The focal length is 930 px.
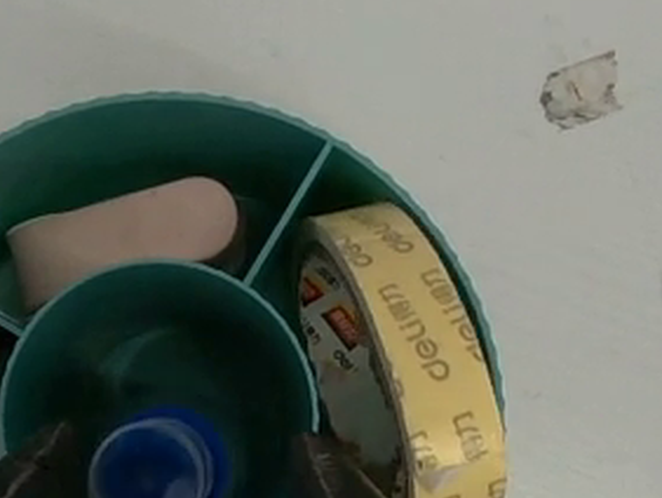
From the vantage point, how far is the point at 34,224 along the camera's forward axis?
0.762 feet

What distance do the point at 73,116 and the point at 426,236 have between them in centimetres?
8.3

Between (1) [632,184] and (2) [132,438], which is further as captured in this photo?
(1) [632,184]

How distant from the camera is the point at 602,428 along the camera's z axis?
1.004 feet

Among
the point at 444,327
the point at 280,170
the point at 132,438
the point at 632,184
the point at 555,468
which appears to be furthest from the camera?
the point at 632,184

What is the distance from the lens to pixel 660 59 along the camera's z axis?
0.336 meters

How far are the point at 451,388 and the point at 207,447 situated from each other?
1.81 inches

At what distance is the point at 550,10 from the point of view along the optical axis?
0.335 metres

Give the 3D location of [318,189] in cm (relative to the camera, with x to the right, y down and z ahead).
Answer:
(-0.4, -1.4, 22.3)

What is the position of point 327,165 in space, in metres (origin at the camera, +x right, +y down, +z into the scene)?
(-0.001, -0.019, 0.215)

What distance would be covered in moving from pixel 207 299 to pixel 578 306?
0.159 meters

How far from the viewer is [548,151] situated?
12.74 inches

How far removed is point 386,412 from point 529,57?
18.2 centimetres

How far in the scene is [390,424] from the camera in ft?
0.600

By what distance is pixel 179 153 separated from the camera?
228 millimetres

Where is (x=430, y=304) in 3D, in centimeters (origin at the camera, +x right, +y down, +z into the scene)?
(1.9, 1.1, 18.0)

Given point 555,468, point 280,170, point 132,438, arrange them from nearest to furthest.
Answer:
1. point 132,438
2. point 280,170
3. point 555,468

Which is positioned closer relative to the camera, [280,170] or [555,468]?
[280,170]

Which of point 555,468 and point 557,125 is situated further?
point 557,125

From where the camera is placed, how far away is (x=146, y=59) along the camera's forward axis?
0.312 meters

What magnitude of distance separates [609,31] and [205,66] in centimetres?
13.8

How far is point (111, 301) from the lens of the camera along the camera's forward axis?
19.3cm
